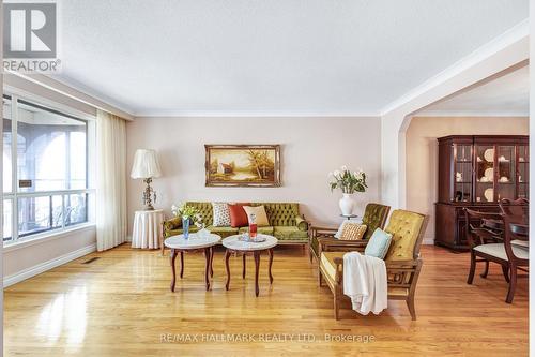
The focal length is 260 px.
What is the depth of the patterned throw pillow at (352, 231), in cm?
352.0
